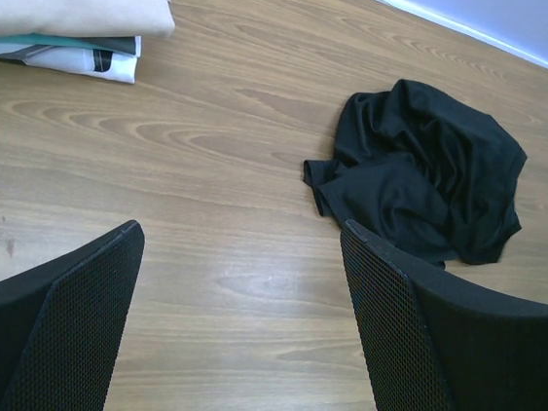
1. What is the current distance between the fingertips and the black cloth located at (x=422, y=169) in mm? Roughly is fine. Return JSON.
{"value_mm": 390}
